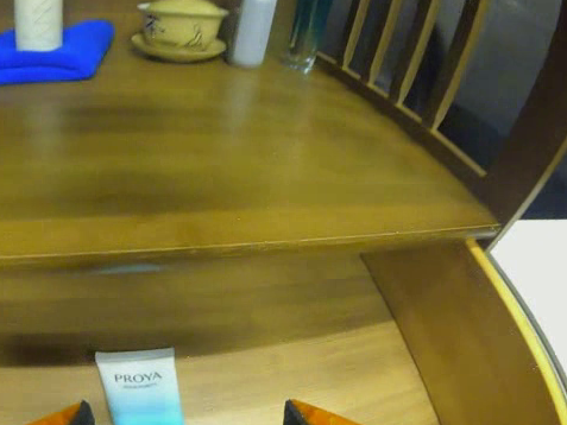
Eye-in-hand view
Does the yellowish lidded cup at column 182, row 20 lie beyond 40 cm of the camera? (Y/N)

N.

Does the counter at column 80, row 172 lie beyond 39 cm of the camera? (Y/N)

N.

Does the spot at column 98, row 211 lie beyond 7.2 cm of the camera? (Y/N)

Y.

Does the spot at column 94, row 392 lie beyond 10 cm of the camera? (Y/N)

Y.

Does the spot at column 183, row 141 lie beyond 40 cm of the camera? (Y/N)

N.

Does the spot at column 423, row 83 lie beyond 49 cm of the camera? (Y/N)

N.

